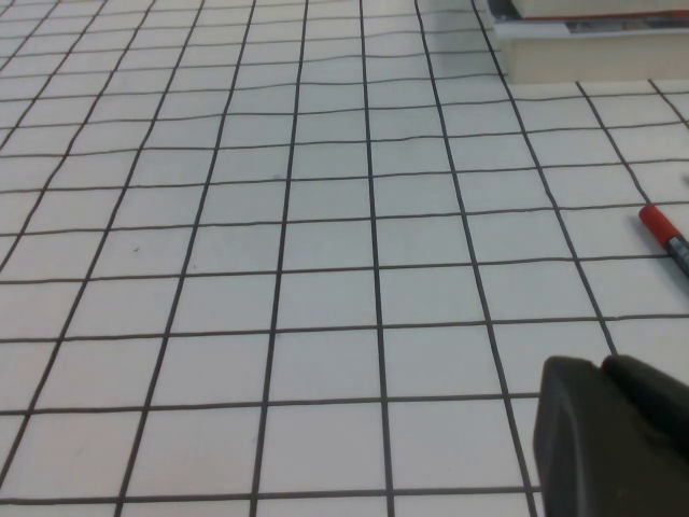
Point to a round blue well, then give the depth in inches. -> No round blue well in view, so I can't say.
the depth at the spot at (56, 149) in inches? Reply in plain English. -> 18.8 inches, roughly.
